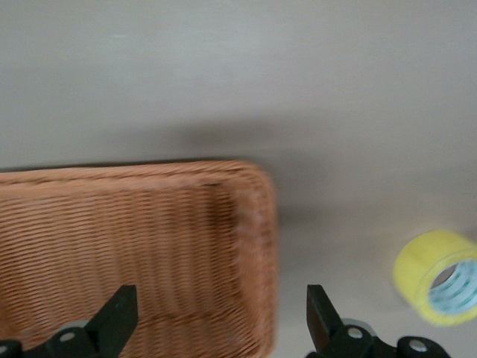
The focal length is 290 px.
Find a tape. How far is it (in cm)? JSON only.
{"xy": [428, 261], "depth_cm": 34.3}
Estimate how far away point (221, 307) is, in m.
0.372
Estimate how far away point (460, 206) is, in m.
0.363
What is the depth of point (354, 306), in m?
0.395
